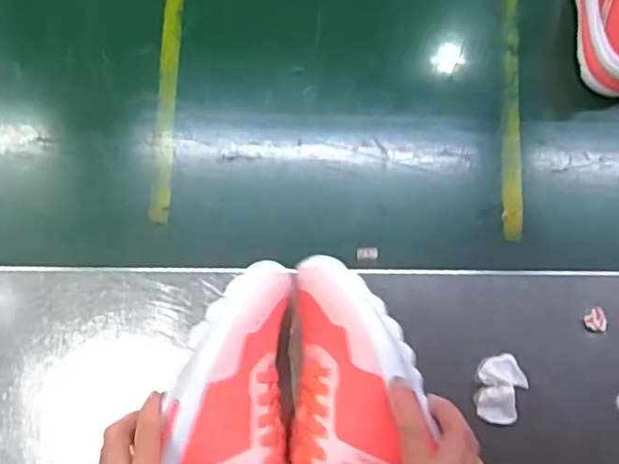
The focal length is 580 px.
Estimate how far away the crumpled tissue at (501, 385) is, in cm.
53.2
